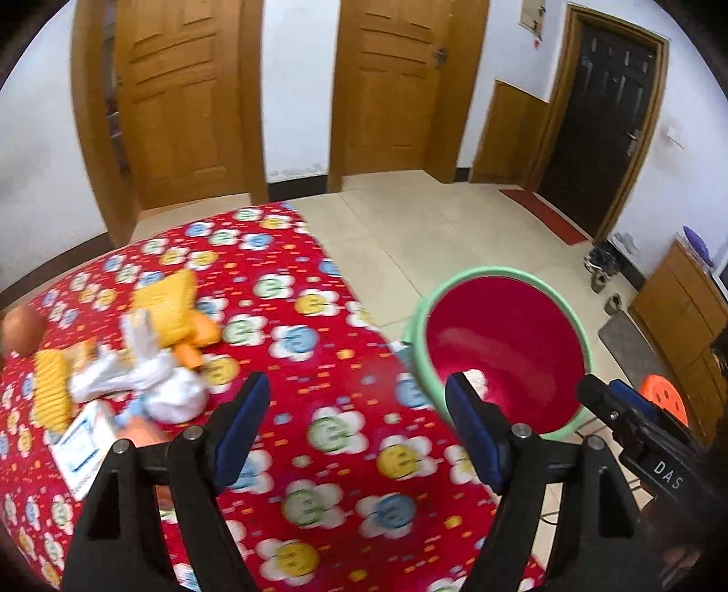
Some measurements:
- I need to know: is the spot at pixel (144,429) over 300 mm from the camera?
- No.
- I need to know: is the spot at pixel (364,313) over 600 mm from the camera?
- No.
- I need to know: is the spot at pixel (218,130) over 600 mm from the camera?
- Yes.
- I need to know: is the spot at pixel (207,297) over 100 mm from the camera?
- Yes.
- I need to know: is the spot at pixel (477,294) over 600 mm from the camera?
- No.
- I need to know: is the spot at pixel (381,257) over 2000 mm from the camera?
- No.
